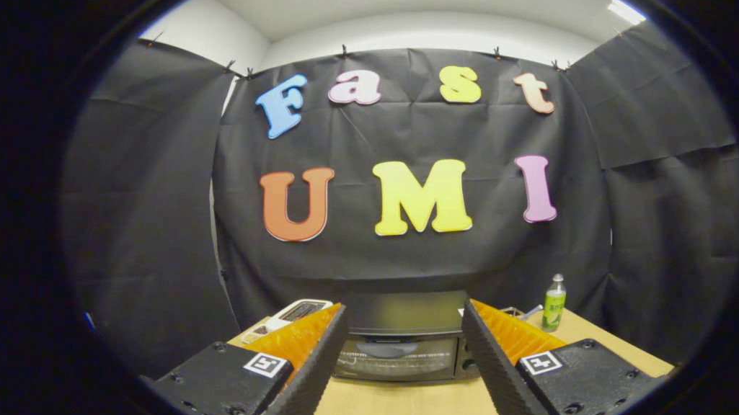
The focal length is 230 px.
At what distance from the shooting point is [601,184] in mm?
616

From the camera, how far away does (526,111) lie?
76.3 centimetres

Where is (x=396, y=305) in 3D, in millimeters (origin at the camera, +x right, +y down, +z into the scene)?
(56, 256, 484)

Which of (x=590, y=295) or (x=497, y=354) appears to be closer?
(x=497, y=354)

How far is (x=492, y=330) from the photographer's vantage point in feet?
0.29

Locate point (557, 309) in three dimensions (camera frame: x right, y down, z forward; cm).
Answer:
(47.6, 30.8, 39.1)

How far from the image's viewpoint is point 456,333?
31.7 centimetres

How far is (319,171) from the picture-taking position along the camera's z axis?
0.83 metres

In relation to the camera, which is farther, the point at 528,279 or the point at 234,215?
the point at 234,215

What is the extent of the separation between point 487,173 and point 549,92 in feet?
2.30

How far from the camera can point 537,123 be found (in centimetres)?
74.7

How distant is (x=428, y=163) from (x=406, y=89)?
39.9 centimetres

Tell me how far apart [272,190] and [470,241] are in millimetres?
751

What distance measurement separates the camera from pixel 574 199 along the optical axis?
2.168 ft

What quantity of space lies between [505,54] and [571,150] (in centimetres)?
75.1

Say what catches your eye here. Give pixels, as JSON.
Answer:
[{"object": "wooden table", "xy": [406, 412]}]

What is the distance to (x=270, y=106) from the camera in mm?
893
